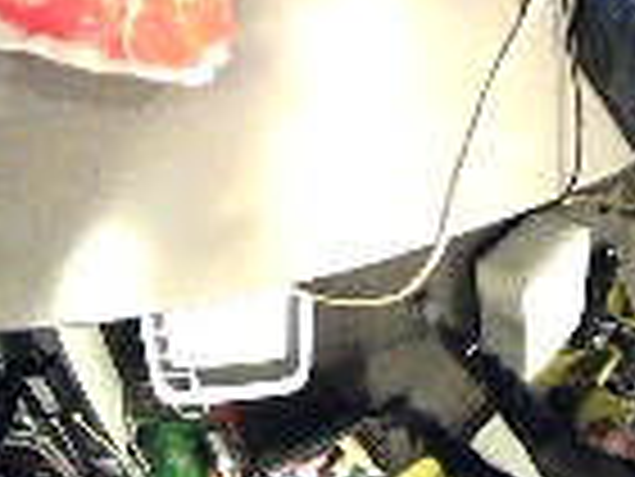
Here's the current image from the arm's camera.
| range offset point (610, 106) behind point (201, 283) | 144 millimetres |
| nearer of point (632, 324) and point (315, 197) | point (315, 197) |
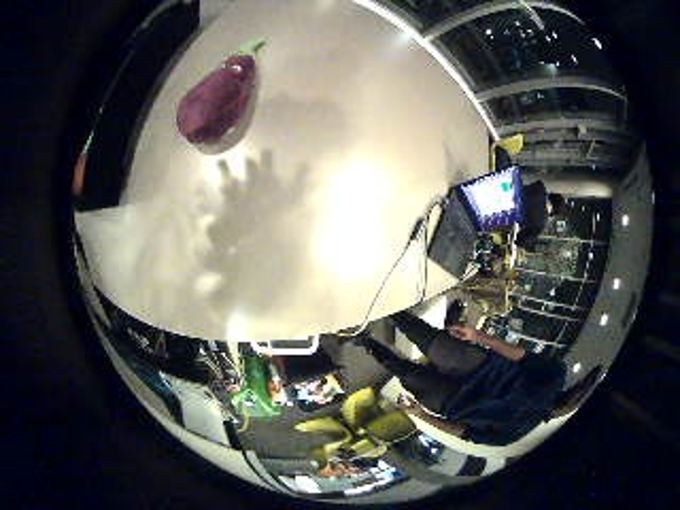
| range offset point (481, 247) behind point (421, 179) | 246 millimetres |
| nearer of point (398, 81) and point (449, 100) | point (398, 81) |
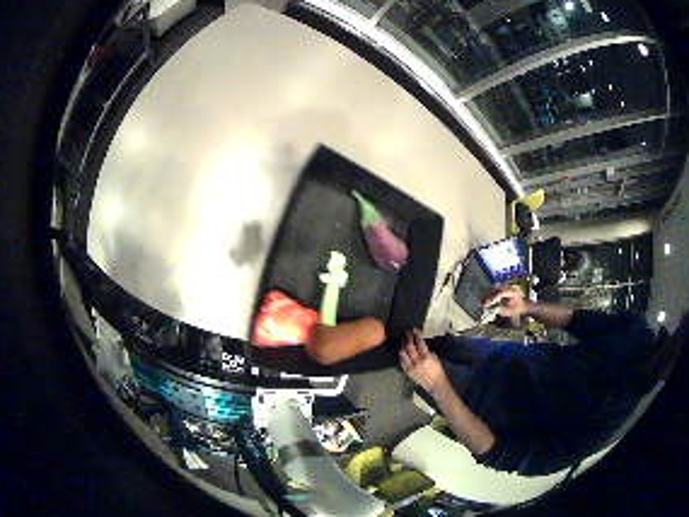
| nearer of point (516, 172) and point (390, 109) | point (390, 109) |
